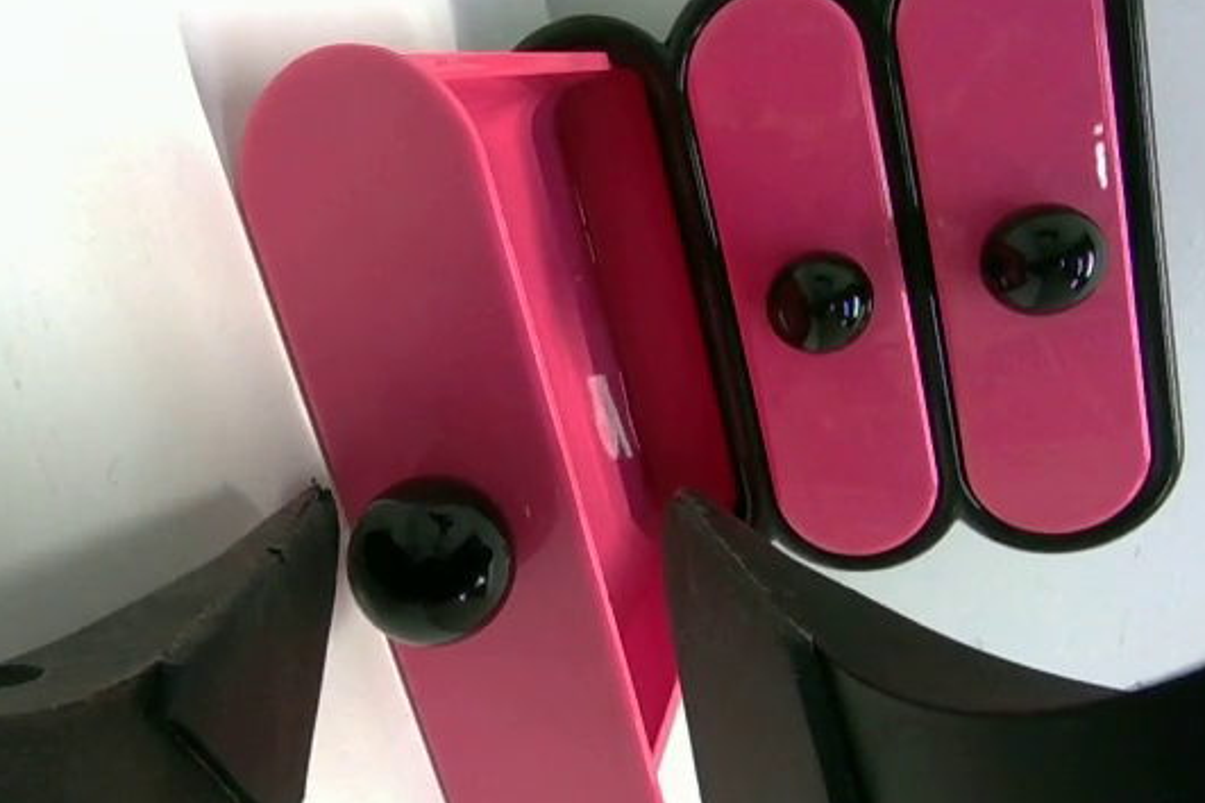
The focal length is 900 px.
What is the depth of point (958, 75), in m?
0.24
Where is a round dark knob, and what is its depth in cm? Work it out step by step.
Pixel: (432, 559)
Edge pixels: (348, 562), (513, 562)
Size in pixels = 513 - 348 = 165 px
Actual size ~ 2.9 cm
Depth = focal length * actual size / size in pixels = 900 * 2.9 / 165 = 15.8 cm
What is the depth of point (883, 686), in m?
0.07
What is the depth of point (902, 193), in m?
0.26
